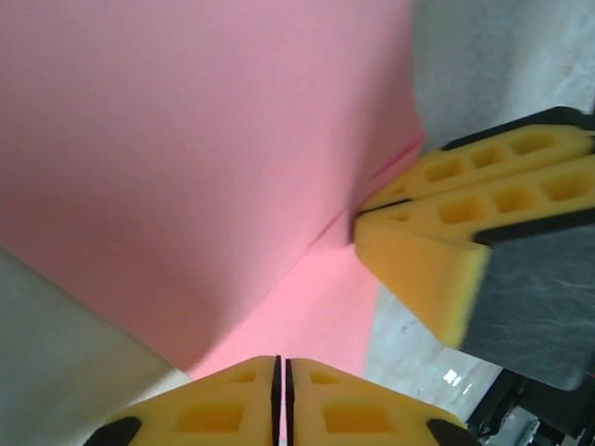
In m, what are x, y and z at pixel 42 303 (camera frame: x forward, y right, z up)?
(0.067, -0.044, -0.014)

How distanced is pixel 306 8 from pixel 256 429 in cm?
8.1

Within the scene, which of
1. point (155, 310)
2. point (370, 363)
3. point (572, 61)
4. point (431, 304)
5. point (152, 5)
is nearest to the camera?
point (152, 5)

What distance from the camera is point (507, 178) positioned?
0.11 meters

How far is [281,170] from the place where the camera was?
9.6 centimetres

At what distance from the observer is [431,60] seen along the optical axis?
4.92 inches

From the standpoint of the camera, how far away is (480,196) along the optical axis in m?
0.10

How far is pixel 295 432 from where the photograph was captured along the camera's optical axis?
0.06 metres

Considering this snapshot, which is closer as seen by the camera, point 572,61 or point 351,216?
point 351,216

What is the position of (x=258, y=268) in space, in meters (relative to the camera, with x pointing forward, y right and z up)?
(0.102, -0.010, -0.011)

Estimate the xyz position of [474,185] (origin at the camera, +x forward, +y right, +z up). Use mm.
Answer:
(109, 47, 10)

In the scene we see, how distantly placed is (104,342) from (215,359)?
32 millimetres

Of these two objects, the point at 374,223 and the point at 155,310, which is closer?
the point at 155,310

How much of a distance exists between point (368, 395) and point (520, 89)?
0.547 ft

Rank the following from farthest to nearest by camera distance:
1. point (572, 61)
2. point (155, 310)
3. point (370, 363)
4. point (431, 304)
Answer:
point (572, 61) > point (370, 363) > point (431, 304) > point (155, 310)

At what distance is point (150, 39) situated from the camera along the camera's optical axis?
0.07 m

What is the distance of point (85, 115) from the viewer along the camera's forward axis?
0.204 ft

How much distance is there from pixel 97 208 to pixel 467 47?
0.421 ft

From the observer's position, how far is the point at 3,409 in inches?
2.67

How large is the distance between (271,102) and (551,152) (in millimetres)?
75

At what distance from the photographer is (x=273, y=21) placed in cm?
8.1

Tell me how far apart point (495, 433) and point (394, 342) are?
0.996 ft

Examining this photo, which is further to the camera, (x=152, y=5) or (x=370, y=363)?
(x=370, y=363)
